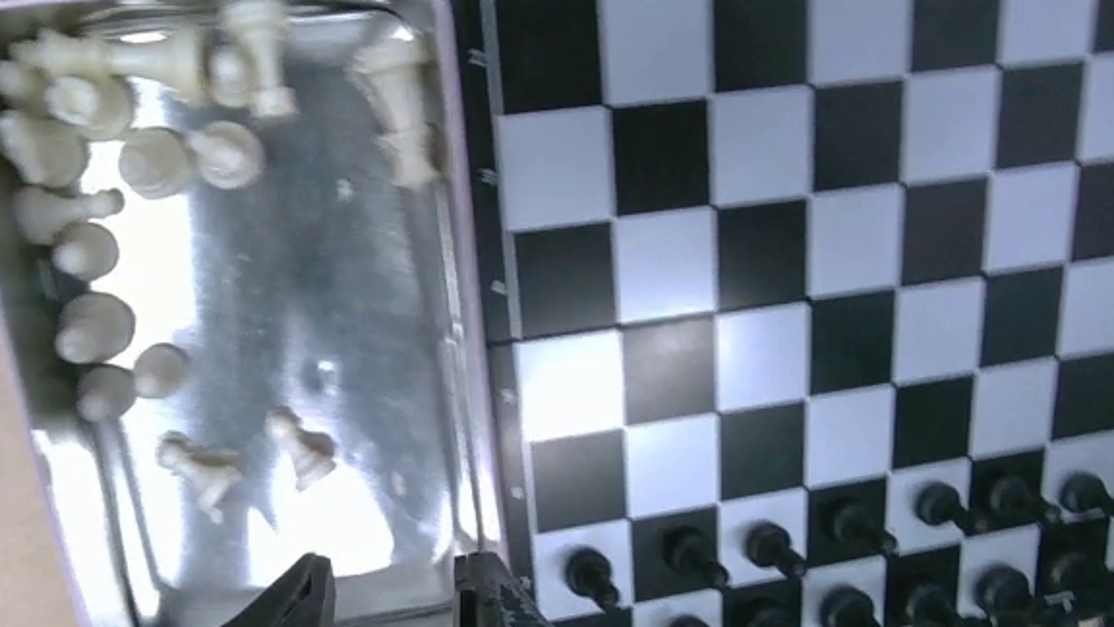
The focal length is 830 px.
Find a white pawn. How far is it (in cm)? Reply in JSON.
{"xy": [95, 316], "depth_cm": 23.6}
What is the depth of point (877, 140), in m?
0.25
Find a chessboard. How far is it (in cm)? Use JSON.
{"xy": [859, 179], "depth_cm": 25.5}
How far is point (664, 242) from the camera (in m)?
0.25
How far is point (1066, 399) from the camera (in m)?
0.29
